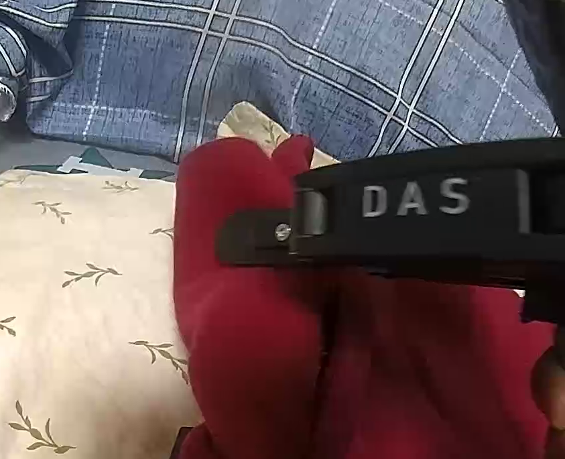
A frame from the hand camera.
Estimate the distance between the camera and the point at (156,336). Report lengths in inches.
6.2 inches
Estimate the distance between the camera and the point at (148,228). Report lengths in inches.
8.2 inches
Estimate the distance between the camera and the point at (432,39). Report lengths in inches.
11.3 inches
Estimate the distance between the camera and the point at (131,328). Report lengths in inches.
6.2 inches
